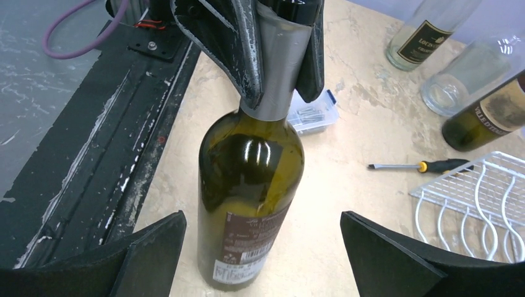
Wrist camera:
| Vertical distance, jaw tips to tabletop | 204 millimeters. |
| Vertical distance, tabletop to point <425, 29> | 98 millimeters. |
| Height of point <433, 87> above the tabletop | 30 millimeters. |
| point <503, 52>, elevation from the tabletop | 146 millimeters. |
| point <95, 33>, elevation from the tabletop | 0 millimeters. |
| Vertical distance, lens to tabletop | 346 millimeters. |
